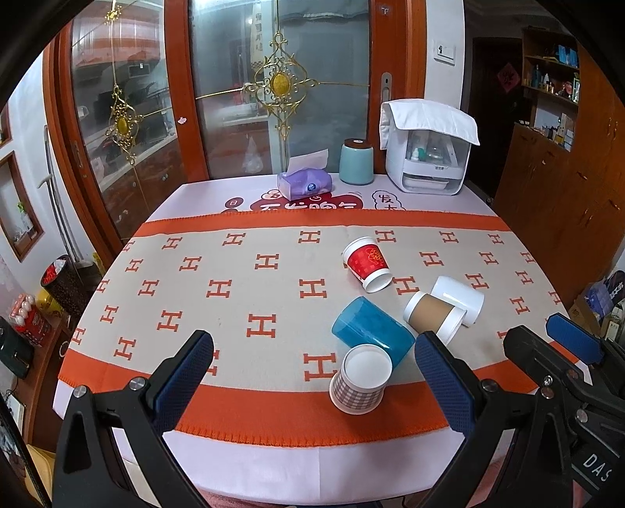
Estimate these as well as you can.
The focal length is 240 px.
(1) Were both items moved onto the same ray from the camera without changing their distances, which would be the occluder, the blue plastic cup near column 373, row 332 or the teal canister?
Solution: the blue plastic cup
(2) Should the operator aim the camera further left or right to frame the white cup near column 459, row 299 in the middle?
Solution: right
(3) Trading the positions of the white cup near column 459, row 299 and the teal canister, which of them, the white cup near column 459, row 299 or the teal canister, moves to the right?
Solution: the teal canister
